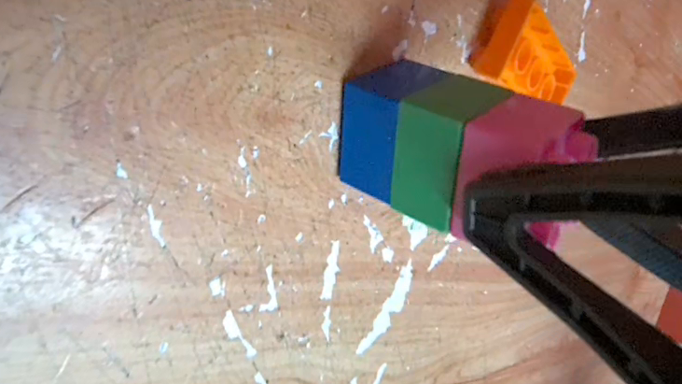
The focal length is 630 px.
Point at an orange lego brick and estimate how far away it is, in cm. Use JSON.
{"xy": [521, 57], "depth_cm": 23.5}
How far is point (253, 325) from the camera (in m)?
0.189
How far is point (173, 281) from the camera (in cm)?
16.2
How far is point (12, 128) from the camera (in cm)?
12.1
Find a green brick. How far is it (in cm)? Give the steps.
Position in the image: (434, 115)
Opposite edges: (403, 213), (466, 77)
Size in the image = sqrt((466 - 403)^2 + (213 - 77)^2) = 150 px
True size ≈ 4.0 cm
Distance = focal length * true size / size in the image = 630 * 4.0 / 150 = 16.8 cm
